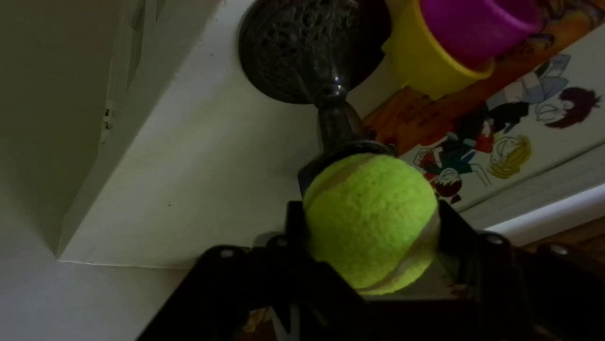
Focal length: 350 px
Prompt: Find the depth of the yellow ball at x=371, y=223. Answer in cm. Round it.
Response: 13 cm.

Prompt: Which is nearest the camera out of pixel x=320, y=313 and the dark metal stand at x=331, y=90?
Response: Pixel x=320, y=313.

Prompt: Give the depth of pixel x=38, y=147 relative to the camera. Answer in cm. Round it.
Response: 47 cm.

